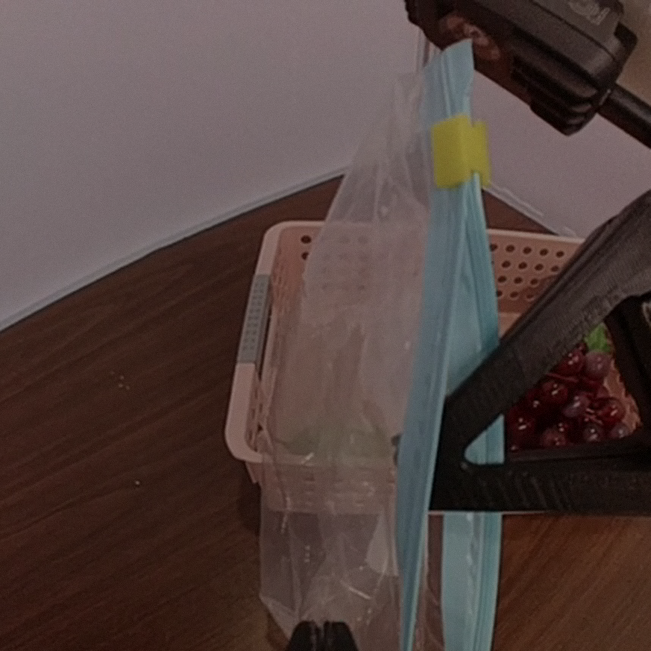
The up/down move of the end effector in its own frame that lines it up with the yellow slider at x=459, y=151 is 90 millimetres up.
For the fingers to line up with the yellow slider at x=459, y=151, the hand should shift 27 millimetres to the right.
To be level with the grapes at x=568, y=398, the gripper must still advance 212 millimetres.
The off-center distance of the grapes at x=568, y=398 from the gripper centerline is 161 millimetres to the right.
